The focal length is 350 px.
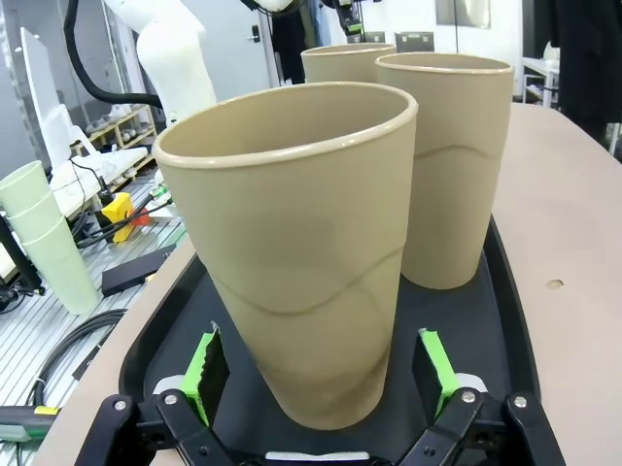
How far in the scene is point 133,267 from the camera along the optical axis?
552 millimetres

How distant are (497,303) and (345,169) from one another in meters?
0.200

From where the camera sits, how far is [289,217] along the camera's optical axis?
8.4cm

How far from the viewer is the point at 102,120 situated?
2466 mm

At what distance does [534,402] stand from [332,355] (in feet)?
0.238

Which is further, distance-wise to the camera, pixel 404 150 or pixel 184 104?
pixel 184 104

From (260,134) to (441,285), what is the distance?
171mm

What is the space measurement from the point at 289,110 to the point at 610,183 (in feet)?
1.471

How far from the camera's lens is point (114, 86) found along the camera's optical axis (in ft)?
9.238

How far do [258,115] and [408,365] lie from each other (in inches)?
6.37

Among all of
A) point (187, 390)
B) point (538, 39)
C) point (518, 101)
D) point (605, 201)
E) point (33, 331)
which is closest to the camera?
point (187, 390)

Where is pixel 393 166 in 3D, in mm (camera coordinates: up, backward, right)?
(20, -90, 20)

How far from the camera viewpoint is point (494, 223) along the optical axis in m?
0.283

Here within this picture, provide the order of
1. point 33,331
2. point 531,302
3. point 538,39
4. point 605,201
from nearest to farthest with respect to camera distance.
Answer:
point 531,302 → point 605,201 → point 33,331 → point 538,39

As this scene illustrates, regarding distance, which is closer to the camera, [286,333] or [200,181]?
[200,181]

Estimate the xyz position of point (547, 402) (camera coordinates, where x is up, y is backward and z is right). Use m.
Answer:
(-0.094, -0.159, 0.135)

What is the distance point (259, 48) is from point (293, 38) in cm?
44.3

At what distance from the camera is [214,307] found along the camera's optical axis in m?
0.261

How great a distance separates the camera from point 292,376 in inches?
5.38

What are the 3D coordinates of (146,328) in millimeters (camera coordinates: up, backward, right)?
(-63, -232, -124)

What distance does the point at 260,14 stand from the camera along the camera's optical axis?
3258mm

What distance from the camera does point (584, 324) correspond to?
7.67 inches

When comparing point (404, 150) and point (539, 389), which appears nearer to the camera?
point (404, 150)
